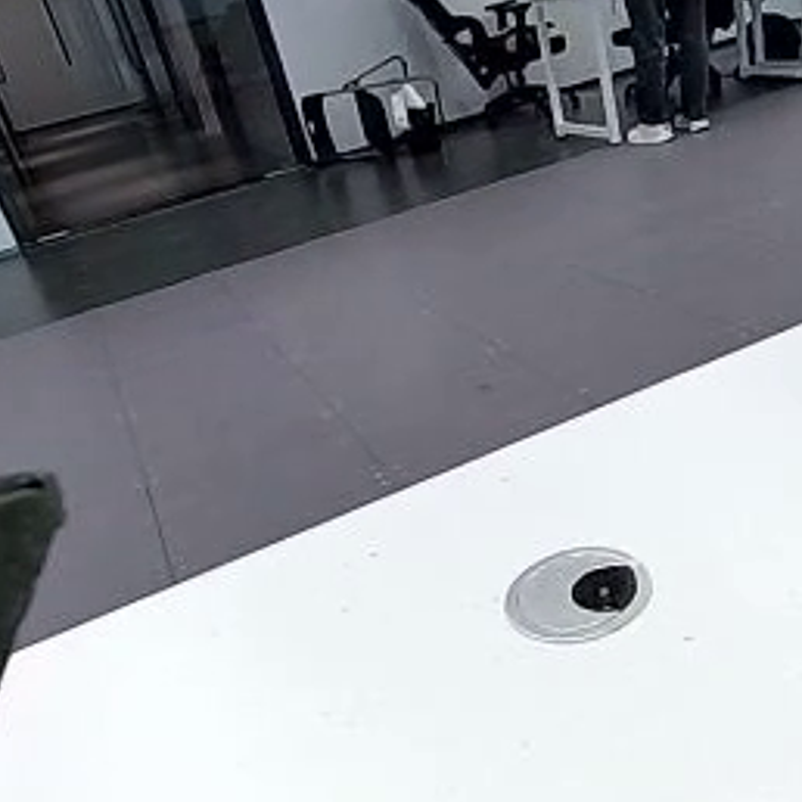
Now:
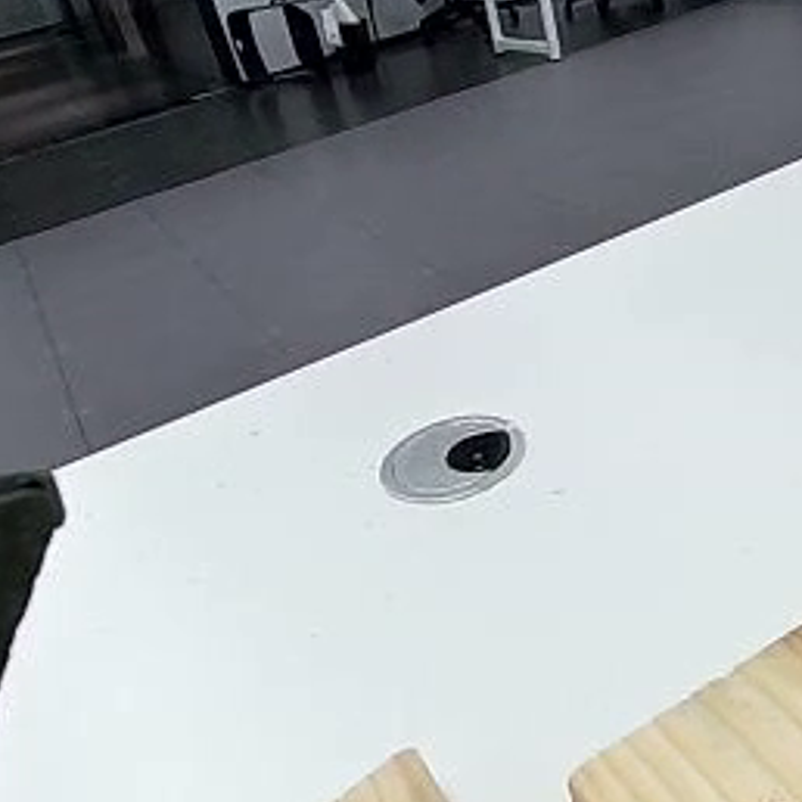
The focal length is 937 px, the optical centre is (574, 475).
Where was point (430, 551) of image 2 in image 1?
[561, 693]
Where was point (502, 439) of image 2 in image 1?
[627, 576]
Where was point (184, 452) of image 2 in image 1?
[306, 569]
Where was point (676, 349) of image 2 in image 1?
[793, 483]
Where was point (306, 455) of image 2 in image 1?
[427, 579]
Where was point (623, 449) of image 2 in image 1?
[749, 590]
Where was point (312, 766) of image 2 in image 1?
out of view
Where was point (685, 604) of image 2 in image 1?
out of view
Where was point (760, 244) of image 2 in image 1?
out of view
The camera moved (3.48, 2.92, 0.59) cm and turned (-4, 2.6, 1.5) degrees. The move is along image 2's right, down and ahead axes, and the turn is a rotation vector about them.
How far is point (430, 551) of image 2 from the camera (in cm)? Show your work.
Match in image 1: (561, 693)
Lens distortion: small
Without the rotation = (561, 693) rotated by (4, -2.6, -1.5) degrees = (524, 626)
Shift in x = 524 - 430 = 94 px
Pixels from centre = 524 - 574 = -50 px
Depth = (focal length · move right - pixels from centre · move ahead) / shift = (937 · 3.48 - (-50) · 0.59) / 94 = (3260.76 - (-29.5)) / 94 = 3290.26 / 94 = 35.0 cm
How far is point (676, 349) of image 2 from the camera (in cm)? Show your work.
Match in image 1: (793, 483)
Lens distortion: small
Without the rotation = (793, 483) rotated by (4, -2.6, -1.5) degrees = (748, 413)
Shift in x = 748 - 676 = 72 px
Pixels from centre = 748 - 574 = 174 px
Depth = (focal length · move right - pixels from centre · move ahead) / shift = (937 · 3.48 - 174 · 0.59) / 72 = (3260.76 - 102.66) / 72 = 3158.1 / 72 = 43.9 cm
